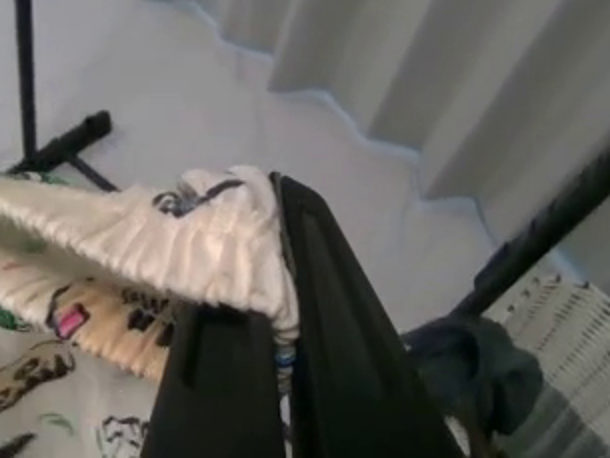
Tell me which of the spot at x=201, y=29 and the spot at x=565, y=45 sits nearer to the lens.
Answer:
The spot at x=565, y=45
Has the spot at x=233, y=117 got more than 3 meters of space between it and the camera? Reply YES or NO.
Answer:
NO
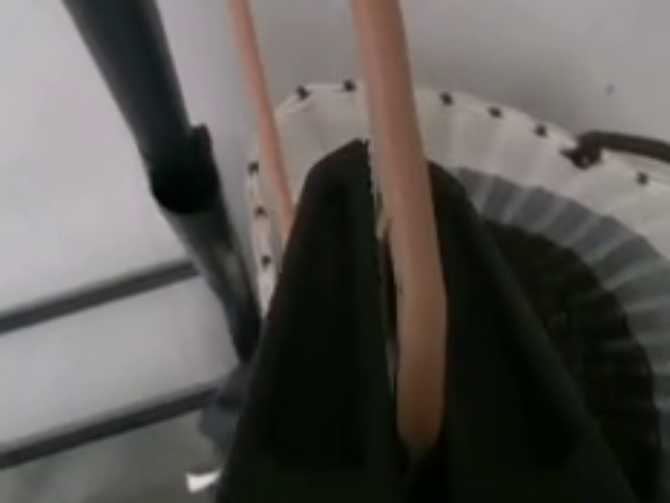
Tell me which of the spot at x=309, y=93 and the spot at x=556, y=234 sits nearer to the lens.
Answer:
The spot at x=309, y=93
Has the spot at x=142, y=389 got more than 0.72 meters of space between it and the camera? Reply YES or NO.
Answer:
YES
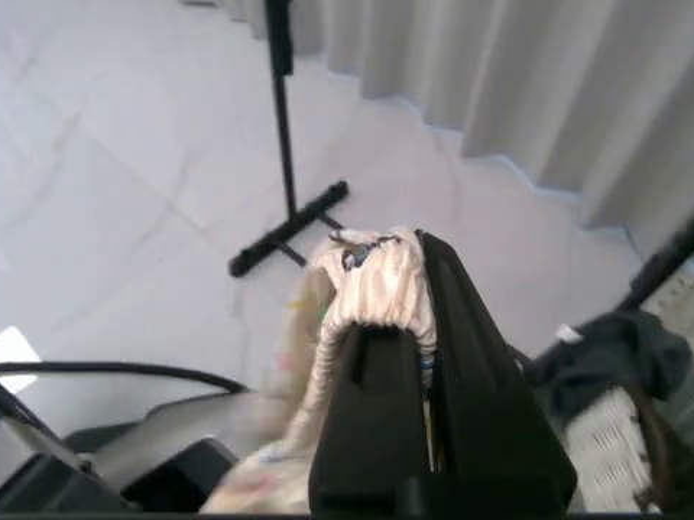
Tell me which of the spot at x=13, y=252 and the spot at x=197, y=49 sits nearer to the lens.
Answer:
The spot at x=13, y=252
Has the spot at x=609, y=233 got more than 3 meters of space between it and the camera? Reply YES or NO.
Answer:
NO
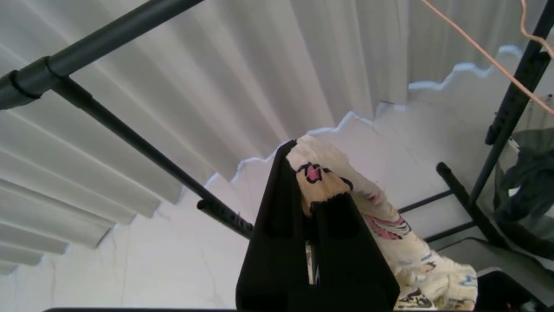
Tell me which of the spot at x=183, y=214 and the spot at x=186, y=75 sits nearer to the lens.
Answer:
The spot at x=186, y=75
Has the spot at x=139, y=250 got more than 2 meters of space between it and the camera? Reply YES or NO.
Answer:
NO
